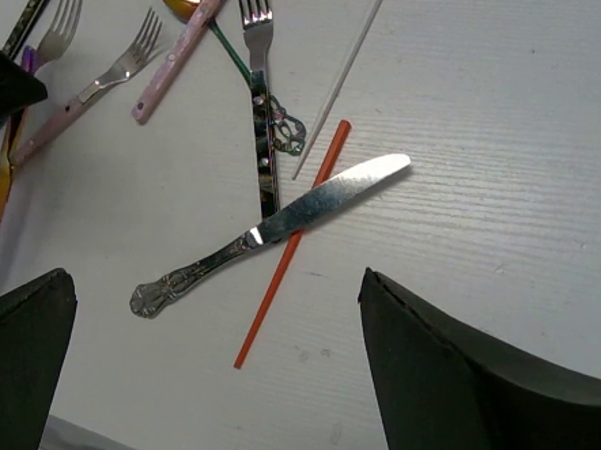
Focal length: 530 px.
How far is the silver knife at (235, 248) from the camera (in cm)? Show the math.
Actual span ≈ 22.7 cm
Opposite edges: (132, 309), (399, 153)
Apparent span = √((399 − 132)² + (309 − 153)²) = 309 px
Depth = focal length × actual span ÷ apparent span = 530 × 22.7 ÷ 309 = 38.9 cm
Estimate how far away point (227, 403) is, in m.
0.375
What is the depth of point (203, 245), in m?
0.400
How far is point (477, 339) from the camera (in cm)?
9.5
